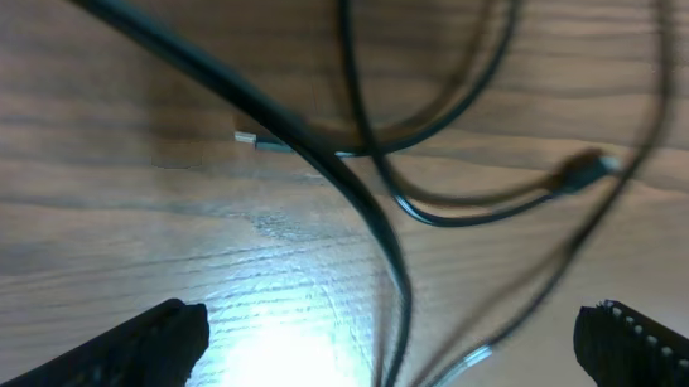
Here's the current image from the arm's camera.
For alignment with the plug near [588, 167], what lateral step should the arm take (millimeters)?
right 88

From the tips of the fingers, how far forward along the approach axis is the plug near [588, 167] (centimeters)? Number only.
9.7

